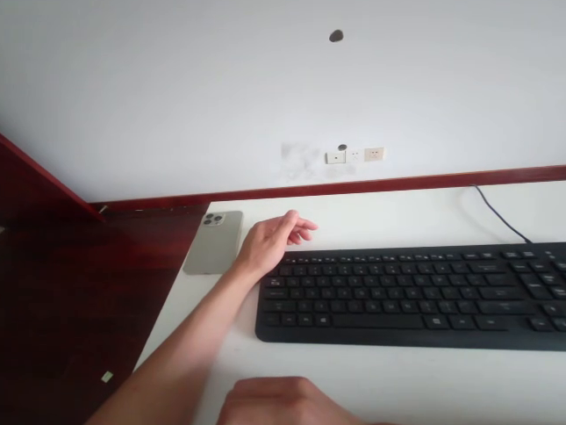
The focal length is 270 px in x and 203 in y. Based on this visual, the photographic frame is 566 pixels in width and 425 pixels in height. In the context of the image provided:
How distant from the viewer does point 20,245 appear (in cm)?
154.5

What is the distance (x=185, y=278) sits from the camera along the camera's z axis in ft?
1.360

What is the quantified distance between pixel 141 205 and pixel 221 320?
1739 millimetres

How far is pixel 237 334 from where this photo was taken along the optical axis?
330 mm

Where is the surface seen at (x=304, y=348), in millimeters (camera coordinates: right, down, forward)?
(23, 194, 305)

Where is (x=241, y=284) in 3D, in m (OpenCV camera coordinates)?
(-0.051, 0.115, 0.333)

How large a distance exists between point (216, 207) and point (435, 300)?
1.302ft

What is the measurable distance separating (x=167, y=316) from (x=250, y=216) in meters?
0.239

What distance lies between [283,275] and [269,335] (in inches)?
3.56

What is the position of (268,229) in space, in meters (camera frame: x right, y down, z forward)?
(-0.020, 0.029, 0.368)

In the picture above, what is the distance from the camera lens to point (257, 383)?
0.755ft

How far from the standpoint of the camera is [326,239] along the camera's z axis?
407 millimetres

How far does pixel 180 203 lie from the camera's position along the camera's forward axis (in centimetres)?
168.2

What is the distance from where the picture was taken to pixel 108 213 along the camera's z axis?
1818mm

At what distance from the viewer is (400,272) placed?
347mm

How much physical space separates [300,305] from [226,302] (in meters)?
0.088

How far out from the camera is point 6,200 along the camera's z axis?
5.112ft
